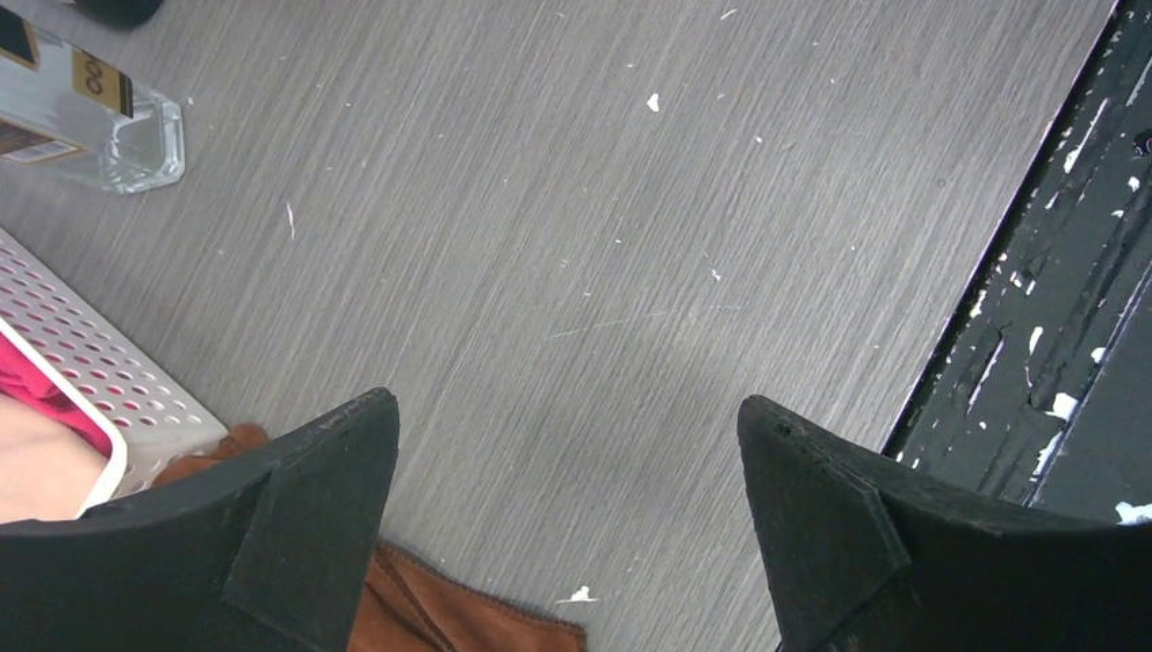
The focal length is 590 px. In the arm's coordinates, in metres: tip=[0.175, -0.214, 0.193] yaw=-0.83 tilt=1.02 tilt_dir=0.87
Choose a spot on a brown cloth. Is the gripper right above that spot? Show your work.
Brown cloth: pixel (421, 614)
Spot straight below the gripper: (639, 403)
Error right in the image ≈ -0.119 m
Error up in the image ≈ -0.114 m
Image right, in the arm's axes = (cos(yaw), sin(yaw)) = (cos(-0.83), sin(-0.83)) = (0.675, -0.738)
Image up, in the arm's axes = (-sin(yaw), cos(yaw)) = (0.738, 0.675)
Move = error right · image right + error up · image up = -0.119 · (0.675, -0.738) + (-0.114) · (0.738, 0.675) = (-0.164, 0.011) m
New position = tip + move = (0.175, -0.214) + (-0.164, 0.011) = (0.011, -0.203) m
Length of the move = √((-0.164)² + 0.011²) = 0.164 m
Lined up (within 0.02 m)? 0.164 ≥ 0.02, so no
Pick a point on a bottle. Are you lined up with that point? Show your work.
Bottle: pixel (90, 128)
Spot straight below the gripper: (639, 403)
Error right in the image ≈ -0.313 m
Error up in the image ≈ 0.162 m
Image right, in the arm's axes = (cos(yaw), sin(yaw)) = (cos(-0.83), sin(-0.83)) = (0.675, -0.738)
Image up, in the arm's axes = (-sin(yaw), cos(yaw)) = (0.738, 0.675)
Move = error right · image right + error up · image up = -0.313 · (0.675, -0.738) + 0.162 · (0.738, 0.675) = (-0.092, 0.340) m
New position = tip + move = (0.175, -0.214) + (-0.092, 0.340) = (0.083, 0.126) m
Length of the move = √((-0.092)² + 0.340²) = 0.352 m
Lined up (within 0.02 m)? 0.352 ≥ 0.02, so no
